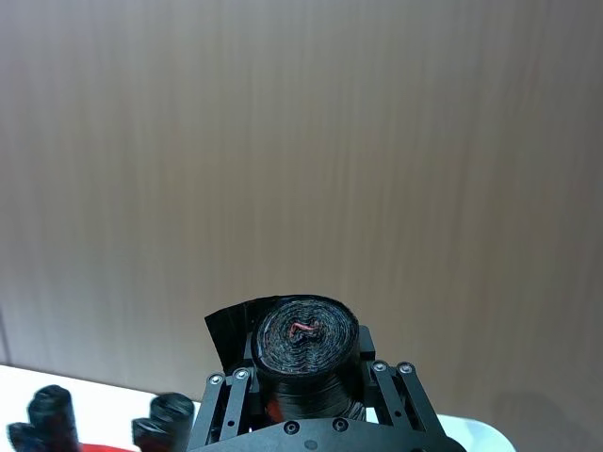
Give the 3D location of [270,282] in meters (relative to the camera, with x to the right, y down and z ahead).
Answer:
(-0.038, 0.072, 0.483)

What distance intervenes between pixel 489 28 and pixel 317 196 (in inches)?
9.46

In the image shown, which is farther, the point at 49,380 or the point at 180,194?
the point at 49,380

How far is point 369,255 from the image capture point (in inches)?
17.51

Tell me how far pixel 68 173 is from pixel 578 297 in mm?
652

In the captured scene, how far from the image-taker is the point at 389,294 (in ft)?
1.485

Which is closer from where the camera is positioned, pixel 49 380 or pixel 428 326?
pixel 428 326

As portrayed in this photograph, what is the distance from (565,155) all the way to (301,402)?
1.266ft

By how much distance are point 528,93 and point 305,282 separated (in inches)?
12.48

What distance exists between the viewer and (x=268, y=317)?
0.142 metres

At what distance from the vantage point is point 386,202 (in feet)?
1.390

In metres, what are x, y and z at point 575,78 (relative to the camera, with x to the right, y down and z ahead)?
(0.263, -0.142, 0.352)

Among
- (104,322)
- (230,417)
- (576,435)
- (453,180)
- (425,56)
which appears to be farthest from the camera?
(104,322)

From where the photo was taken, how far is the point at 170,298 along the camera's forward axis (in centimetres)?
52.3

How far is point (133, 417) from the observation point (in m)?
0.530

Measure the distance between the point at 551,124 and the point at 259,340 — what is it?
380 millimetres

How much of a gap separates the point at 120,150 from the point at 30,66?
157 mm

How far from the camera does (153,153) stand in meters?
0.473

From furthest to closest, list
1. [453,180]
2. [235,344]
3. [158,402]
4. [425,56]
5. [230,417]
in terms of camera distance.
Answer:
[453,180] > [425,56] > [158,402] > [235,344] > [230,417]

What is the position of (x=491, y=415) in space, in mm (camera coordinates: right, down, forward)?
(243, 241, 468)

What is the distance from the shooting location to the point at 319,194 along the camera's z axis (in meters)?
0.439

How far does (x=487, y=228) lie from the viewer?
1.333 ft

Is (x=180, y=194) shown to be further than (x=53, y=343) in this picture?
No
